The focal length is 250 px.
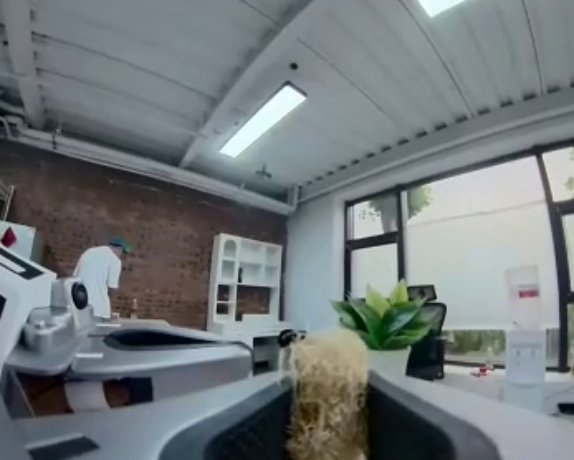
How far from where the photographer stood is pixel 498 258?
1.909m

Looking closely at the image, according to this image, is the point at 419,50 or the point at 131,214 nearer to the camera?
the point at 419,50

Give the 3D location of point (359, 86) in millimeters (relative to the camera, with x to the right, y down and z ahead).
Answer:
(605, -1299, 2024)

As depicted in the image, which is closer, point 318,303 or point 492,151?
point 492,151

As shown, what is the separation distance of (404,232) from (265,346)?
2489 mm

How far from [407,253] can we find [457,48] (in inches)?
86.89

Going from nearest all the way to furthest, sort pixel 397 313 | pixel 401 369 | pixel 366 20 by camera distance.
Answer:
pixel 401 369 < pixel 397 313 < pixel 366 20

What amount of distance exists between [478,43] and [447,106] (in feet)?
2.454

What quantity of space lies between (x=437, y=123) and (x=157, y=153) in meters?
3.553

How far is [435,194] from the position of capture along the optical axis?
2642mm

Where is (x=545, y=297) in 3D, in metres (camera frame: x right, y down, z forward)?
(2.277, 0.574, 1.448)

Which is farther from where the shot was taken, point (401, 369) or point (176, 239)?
point (176, 239)

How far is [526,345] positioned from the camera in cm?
114.8

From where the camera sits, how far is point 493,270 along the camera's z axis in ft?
6.326

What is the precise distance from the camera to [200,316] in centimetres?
331.2

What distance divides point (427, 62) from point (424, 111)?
0.619 meters

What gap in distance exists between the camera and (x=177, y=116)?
2.650 metres

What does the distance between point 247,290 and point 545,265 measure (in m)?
3.679

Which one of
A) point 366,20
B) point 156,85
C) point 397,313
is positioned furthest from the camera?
point 156,85

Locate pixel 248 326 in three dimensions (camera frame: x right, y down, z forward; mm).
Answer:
(-533, 1274, 3212)

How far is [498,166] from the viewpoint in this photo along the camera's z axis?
6.771 feet

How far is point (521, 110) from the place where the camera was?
1601 mm

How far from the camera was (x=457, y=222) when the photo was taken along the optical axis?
7.736ft
